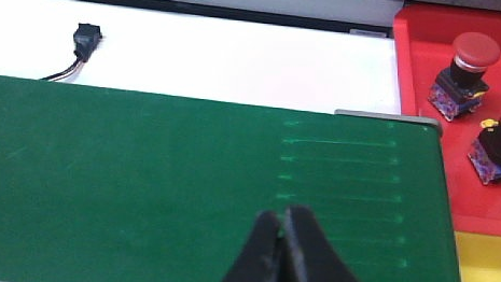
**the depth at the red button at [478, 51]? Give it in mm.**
~430mm

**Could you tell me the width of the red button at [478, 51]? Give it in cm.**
~3.6cm

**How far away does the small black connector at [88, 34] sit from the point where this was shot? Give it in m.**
~0.509m

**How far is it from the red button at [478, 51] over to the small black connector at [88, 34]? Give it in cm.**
~35.6cm

